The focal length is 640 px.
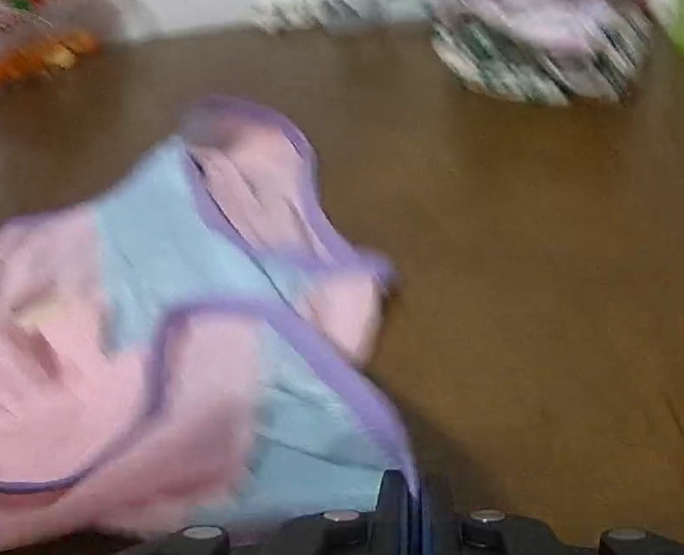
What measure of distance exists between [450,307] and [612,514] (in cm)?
11.9

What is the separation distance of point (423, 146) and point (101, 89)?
46.6 centimetres

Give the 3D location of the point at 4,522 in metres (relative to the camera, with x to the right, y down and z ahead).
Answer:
(-0.128, 0.087, 0.202)

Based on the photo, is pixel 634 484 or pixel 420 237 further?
pixel 420 237

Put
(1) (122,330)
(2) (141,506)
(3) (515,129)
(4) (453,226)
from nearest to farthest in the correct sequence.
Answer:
(2) (141,506) < (1) (122,330) < (4) (453,226) < (3) (515,129)

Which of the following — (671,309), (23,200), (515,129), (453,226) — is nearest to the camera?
(671,309)

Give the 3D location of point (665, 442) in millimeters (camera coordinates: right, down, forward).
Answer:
(111, 56, 196)

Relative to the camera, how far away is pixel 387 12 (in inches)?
25.57

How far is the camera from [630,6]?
412mm

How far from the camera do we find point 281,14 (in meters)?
0.732

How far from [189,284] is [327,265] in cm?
6.8

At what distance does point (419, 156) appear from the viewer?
39.2cm

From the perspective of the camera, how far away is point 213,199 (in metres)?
0.370

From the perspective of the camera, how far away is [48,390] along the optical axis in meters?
0.262

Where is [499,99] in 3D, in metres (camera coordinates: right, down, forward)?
(0.111, -0.131, 0.444)

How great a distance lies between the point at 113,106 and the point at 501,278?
493mm

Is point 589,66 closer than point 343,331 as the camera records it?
No

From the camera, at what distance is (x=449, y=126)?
1.376ft

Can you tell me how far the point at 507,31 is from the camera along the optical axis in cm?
40.4

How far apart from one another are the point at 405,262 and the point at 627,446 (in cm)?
14.2

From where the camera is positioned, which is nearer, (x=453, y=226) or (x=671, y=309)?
(x=671, y=309)

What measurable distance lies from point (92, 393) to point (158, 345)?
3.7cm

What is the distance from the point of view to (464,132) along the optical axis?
40.9 centimetres
